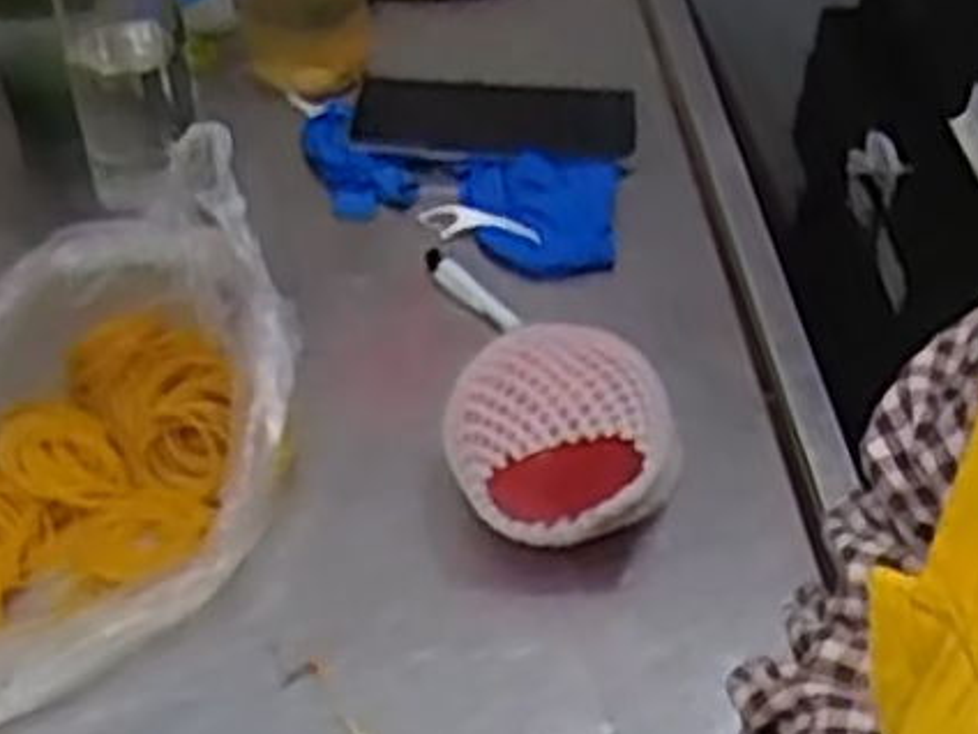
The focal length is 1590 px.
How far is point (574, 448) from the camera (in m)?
0.652
